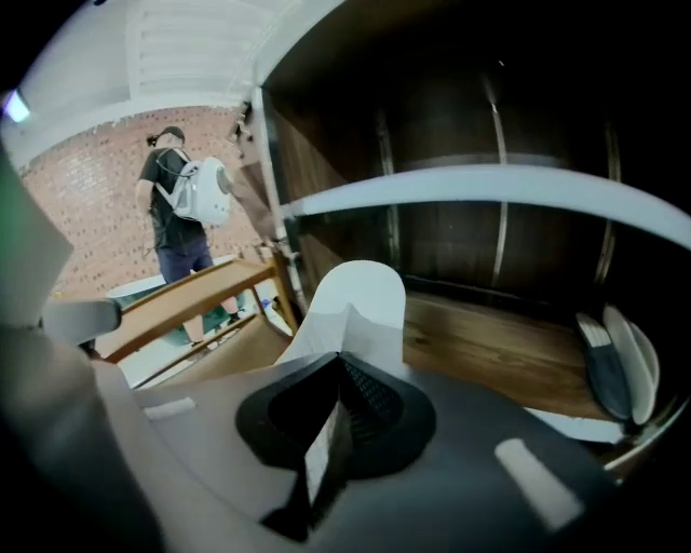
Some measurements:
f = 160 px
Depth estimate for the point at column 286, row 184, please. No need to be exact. 0.26 m
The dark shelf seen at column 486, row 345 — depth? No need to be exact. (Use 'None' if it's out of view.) 0.26 m
